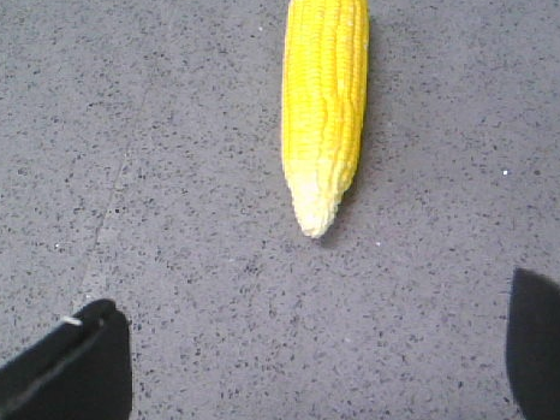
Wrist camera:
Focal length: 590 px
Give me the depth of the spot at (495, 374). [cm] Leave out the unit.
27.2
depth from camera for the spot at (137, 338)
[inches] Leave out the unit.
11.5
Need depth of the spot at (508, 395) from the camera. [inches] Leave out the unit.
10.5
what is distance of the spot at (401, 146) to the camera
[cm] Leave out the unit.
34.5
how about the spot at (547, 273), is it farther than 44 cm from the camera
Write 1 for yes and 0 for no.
0
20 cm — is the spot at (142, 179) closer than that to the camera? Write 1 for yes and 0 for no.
0
